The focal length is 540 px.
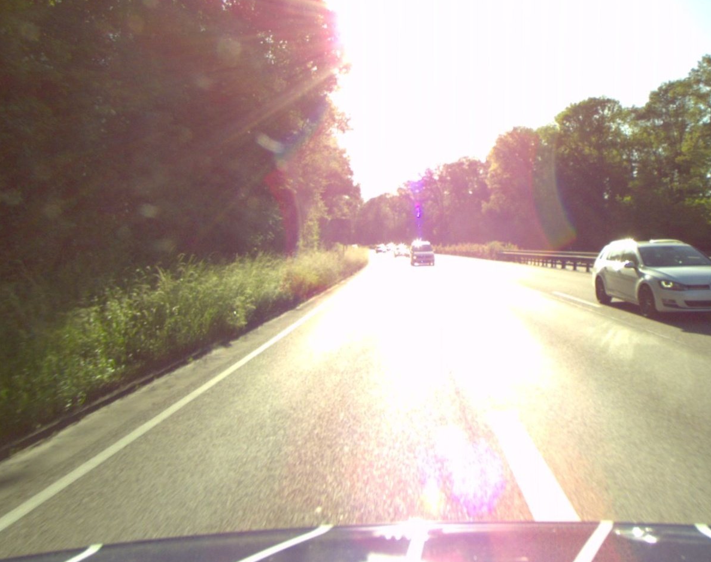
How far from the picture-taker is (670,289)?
11113 millimetres

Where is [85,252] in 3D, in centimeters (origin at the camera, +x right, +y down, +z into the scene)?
(-526, -61, 1165)

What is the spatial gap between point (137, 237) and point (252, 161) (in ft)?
29.9

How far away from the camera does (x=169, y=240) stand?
15.6 m

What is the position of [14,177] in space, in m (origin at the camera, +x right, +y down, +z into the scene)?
(-5.77, -1.82, 10.13)

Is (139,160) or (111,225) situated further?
(139,160)

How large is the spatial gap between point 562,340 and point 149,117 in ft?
35.4

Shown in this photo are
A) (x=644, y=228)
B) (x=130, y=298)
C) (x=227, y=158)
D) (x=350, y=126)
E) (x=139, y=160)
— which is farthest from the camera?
(x=644, y=228)

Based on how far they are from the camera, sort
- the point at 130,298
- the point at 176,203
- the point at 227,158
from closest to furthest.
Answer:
1. the point at 130,298
2. the point at 176,203
3. the point at 227,158

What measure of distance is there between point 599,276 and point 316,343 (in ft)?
23.1

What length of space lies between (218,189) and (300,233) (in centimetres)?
1270

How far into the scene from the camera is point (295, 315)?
45.6 ft

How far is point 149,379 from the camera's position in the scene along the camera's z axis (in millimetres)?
7314

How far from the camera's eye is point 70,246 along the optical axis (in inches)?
452

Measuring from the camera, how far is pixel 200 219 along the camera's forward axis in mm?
18260

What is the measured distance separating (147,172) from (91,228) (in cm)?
260

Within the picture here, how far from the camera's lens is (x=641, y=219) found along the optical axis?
63820 mm

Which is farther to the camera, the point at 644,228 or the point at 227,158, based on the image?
the point at 644,228

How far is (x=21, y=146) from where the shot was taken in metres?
10.6

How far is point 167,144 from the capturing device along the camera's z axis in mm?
15815

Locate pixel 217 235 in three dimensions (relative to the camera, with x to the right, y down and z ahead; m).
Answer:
(-4.54, -1.60, 19.30)

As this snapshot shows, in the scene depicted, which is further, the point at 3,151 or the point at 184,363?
the point at 3,151

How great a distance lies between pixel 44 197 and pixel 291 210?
20050mm
